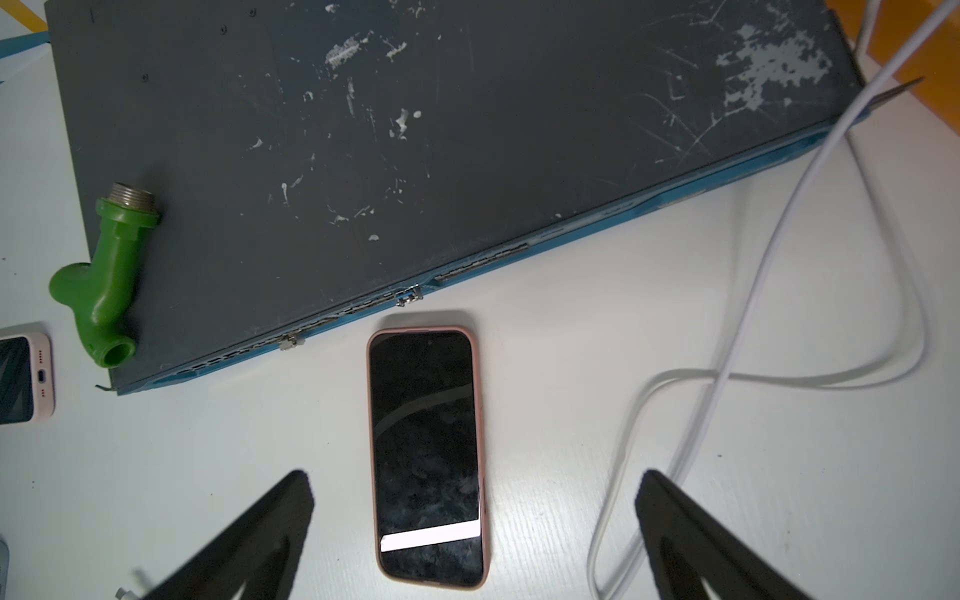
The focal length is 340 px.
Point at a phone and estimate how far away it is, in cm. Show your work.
Location: (425, 373)
Edge pixels: (372, 461), (483, 456)
Size in pixels = √((483 − 372)² + (461 − 456)²) = 111 px
True size ≈ 7.5 cm
Depth = focal length × true size ÷ size in pixels = 340 × 7.5 ÷ 111 = 23.0 cm
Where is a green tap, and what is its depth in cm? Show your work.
Location: (88, 286)
Edge pixels: (86, 350), (116, 183)
Size in pixels = √((116 − 86)² + (350 − 183)²) = 170 px
True size ≈ 9.8 cm
Depth = focal length × true size ÷ size in pixels = 340 × 9.8 ÷ 170 = 19.6 cm
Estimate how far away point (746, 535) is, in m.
0.18
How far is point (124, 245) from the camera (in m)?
0.21
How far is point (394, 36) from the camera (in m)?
0.19
